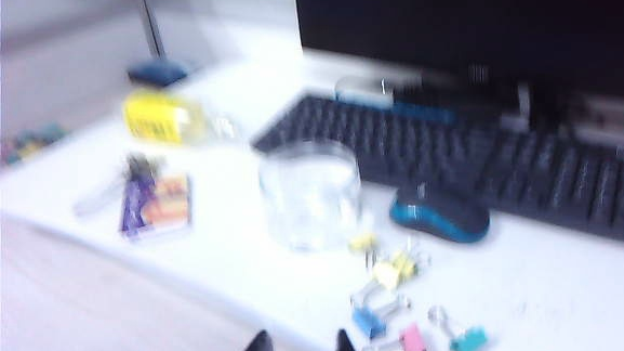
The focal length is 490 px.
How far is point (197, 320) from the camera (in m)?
0.480
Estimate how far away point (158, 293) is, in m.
0.514
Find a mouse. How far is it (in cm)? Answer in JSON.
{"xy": [440, 211], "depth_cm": 46.2}
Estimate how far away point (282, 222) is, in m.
0.487
